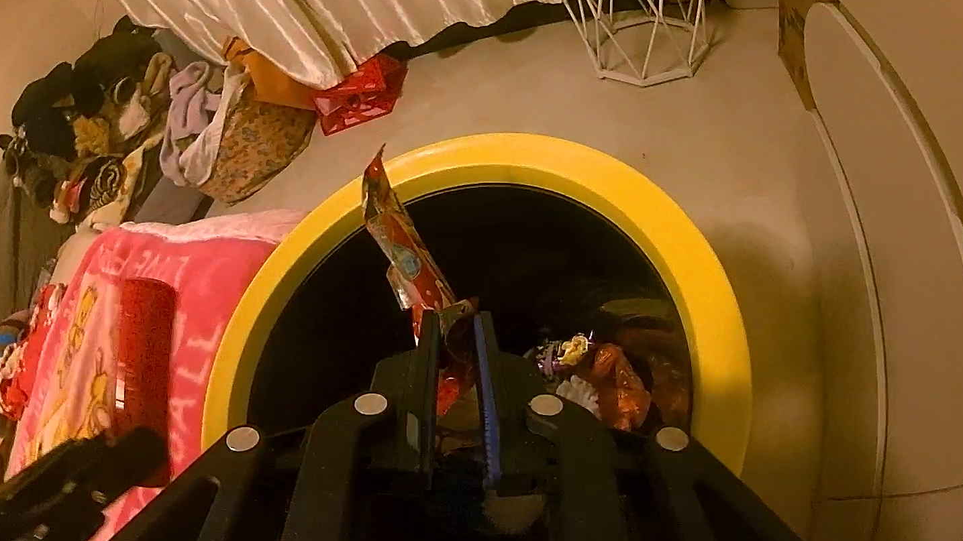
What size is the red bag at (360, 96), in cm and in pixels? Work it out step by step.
Physical size ≈ 38.2 cm
Edge pixels: (320, 123), (406, 68)
Apparent size = √((406 - 320)² + (123 - 68)²) = 102 px
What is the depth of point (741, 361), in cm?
10.1
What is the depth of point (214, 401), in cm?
19.7
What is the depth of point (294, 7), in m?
1.18
